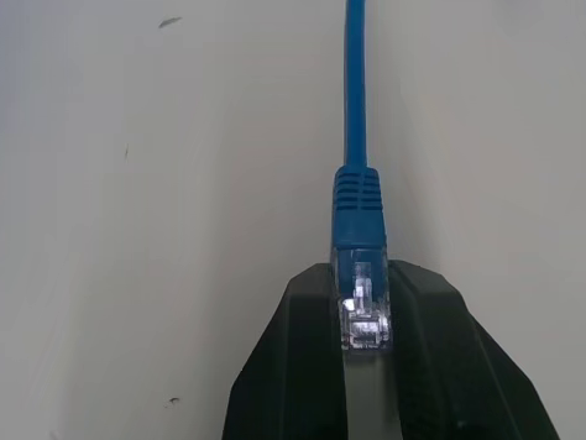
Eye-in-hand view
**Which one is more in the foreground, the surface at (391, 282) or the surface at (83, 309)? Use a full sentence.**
Of the surface at (391, 282) and the surface at (83, 309), the lower depth value goes to the surface at (391, 282).

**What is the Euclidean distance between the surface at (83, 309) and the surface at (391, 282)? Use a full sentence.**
A straight line from the surface at (83, 309) to the surface at (391, 282) would be 2.7 in long.

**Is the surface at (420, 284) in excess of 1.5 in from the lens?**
yep

